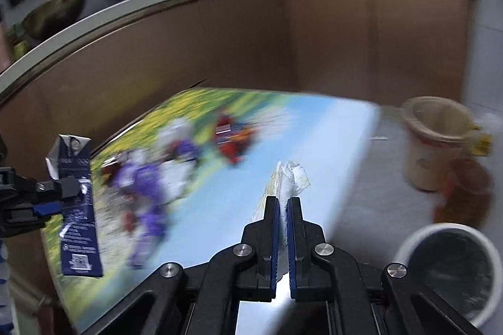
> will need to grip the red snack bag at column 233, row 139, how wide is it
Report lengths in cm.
Best guess: 6.2 centimetres.
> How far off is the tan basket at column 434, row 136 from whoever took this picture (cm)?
Close to 60.5 centimetres.
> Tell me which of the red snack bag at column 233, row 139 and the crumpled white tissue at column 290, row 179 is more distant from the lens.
Looks like the red snack bag.
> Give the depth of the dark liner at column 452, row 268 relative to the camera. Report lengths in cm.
39.2 centimetres from the camera.
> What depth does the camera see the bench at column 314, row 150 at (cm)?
Around 35.7 centimetres.
